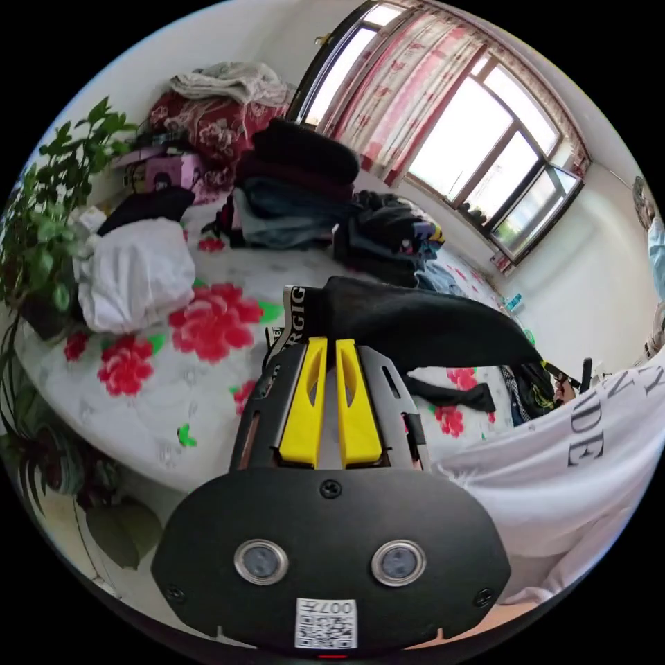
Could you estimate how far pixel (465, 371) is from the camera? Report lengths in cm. 71.1 centimetres
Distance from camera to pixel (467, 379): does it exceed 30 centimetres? yes
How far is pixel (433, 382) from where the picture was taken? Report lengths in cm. 59.3 centimetres
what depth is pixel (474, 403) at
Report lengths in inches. 24.1 inches
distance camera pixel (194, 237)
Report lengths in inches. 20.6 inches
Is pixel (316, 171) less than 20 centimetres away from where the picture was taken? no
